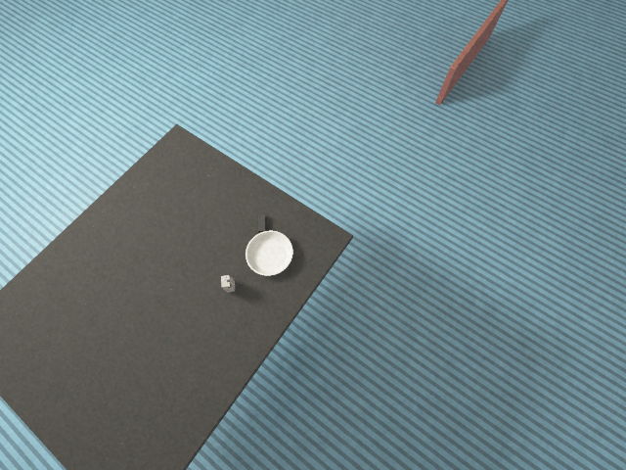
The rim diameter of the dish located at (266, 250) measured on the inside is 13.6 centimetres.
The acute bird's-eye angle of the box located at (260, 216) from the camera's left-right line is 87°.
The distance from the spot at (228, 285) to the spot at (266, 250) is 16.6 centimetres.
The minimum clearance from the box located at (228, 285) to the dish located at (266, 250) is 5.9 centimetres.
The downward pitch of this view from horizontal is 68°.
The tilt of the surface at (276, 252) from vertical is 90°.
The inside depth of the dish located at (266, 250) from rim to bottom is 2.1 centimetres.
